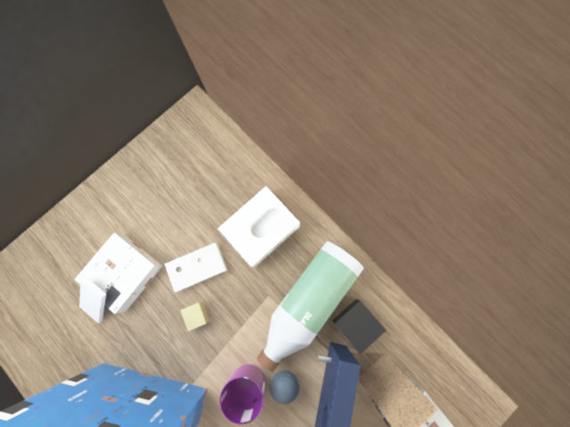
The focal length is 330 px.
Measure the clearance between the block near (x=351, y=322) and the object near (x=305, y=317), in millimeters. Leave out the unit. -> 12
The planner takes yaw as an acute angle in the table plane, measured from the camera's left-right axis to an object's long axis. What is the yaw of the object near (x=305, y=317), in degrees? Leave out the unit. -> 53
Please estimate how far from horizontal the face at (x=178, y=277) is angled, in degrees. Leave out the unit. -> 0
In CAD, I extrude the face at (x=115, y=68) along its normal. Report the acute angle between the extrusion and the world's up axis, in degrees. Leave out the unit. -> 90
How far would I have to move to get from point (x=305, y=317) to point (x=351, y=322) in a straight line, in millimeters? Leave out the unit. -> 75
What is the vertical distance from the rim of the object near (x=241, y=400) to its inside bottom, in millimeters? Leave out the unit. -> 62
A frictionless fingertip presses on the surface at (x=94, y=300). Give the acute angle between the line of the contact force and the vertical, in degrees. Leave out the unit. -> 45
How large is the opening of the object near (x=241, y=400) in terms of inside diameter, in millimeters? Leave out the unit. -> 55
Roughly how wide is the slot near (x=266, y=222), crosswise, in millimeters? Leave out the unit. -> 28
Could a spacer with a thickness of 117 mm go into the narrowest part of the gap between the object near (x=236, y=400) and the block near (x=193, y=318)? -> no
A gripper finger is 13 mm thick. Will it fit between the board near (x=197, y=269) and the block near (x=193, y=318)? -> yes
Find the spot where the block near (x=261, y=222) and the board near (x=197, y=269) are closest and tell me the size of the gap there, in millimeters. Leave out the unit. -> 20
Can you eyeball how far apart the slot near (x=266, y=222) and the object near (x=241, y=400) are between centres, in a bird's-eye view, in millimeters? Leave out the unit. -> 236
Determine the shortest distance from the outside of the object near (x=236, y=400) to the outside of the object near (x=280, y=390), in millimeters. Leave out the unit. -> 5
